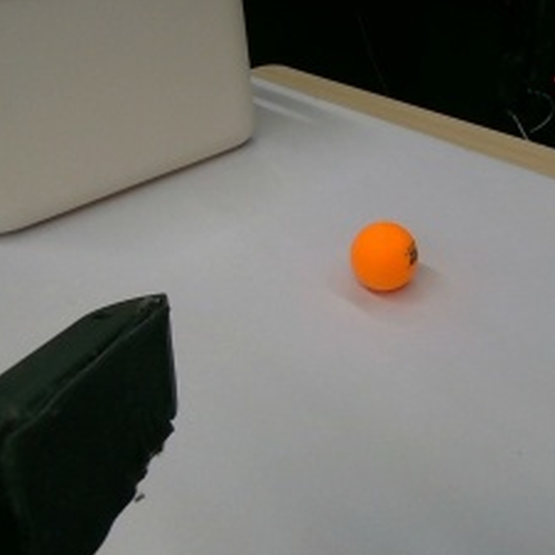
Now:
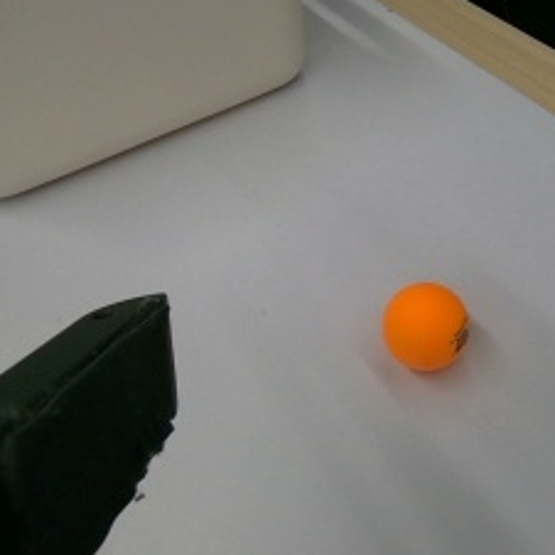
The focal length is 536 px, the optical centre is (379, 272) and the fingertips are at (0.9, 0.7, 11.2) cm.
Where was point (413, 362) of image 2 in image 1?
[376, 281]
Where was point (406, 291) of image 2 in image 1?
[366, 228]
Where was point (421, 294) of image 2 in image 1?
[377, 227]
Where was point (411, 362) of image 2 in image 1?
[374, 282]
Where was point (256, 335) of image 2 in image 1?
[244, 294]
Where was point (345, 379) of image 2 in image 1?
[323, 307]
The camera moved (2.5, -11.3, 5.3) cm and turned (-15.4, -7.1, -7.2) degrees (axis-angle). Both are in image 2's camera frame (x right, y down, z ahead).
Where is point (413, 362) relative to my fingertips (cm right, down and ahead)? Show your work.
Same point in image 1: (376, 281)
Lens distortion: small
Corrected for the turn = (376, 281) rotated by (15.4, 7.1, 7.2) degrees = (452, 138)
Disparity in y = 138 - 362 = -224 px
Pixels from centre = 138 - 272 = -134 px
Depth = (focal length · move down - pixels from centre · move ahead) / disparity = (536 · (-11.3) - (-134) · 5.3) / (-224) = (-6056.8 - (-710.2)) / (-224) = -5346.6 / (-224) = 23.9 cm
Right of the camera = (x - centre x) · depth / focal length = (413 - 379) · 23.9 / 536 = 1.5 cm
Down from the camera = (y - centre y) · depth / focal length = (362 - 272) · 23.9 / 536 = 4.0 cm
Offset = (right, down, depth) - fingertips = (1.5, 4.0, 23.9) - (0.9, 0.7, 11.2) = (0.6, 3.3, 12.7) cm
Between the fingers? no
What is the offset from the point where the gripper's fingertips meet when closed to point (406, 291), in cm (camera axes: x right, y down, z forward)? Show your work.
Same point in image 1: (366, 228)
Lens distortion: small
Corrected for the turn = (366, 228) rotated by (15.4, 7.1, 7.2) degrees = (450, 78)
Disparity in y = 78 - 291 = -213 px
Pixels from centre = 78 - 272 = -194 px
Depth = (focal length · move down - pixels from centre · move ahead) / disparity = (536 · (-11.3) - (-194) · 5.3) / (-213) = (-6056.8 - (-1028.2)) / (-213) = -5028.6 / (-213) = 23.6 cm
Right of the camera = (x - centre x) · depth / focal length = (406 - 379) · 23.6 / 536 = 1.2 cm
Down from the camera = (y - centre y) · depth / focal length = (291 - 272) · 23.6 / 536 = 0.8 cm
Offset = (right, down, depth) - fingertips = (1.2, 0.8, 23.6) - (0.9, 0.7, 11.2) = (0.3, 0.1, 12.4) cm
Between the fingers? no
